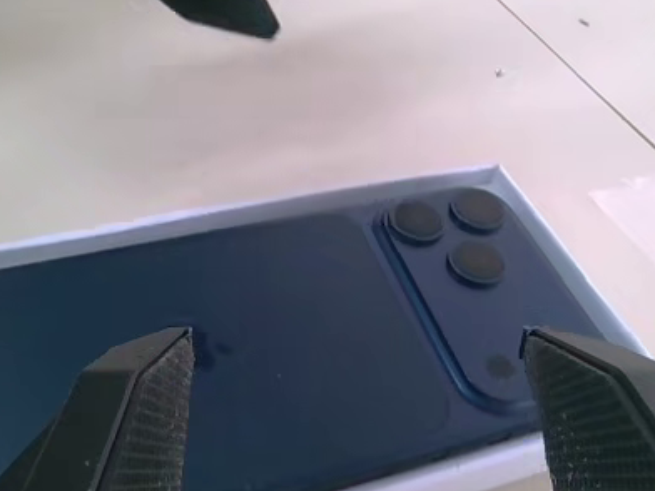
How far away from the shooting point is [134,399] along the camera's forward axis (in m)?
0.072

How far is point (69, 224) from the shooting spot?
0.685 feet

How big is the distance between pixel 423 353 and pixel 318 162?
96 mm

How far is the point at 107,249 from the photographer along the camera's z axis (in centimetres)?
17.8

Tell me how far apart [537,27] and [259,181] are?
0.575ft

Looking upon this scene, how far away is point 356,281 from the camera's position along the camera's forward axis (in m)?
0.178

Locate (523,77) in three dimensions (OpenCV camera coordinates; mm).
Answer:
(84, -72, 293)

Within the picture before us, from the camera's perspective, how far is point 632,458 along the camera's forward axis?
0.070 meters

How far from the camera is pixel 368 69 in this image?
28.6 centimetres

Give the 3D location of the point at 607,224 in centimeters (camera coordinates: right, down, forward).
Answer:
(9.5, -0.7, 22.9)

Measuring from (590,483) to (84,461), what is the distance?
0.192ft

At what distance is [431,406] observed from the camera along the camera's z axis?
0.154 metres

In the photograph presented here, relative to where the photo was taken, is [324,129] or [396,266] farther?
[324,129]

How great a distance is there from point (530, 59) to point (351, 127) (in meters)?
0.103

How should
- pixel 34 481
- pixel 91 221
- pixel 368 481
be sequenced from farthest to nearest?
pixel 91 221 → pixel 368 481 → pixel 34 481

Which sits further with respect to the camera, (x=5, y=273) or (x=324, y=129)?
(x=324, y=129)

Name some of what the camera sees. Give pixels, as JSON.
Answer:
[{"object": "phone", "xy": [293, 339]}]

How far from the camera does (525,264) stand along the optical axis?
0.627ft
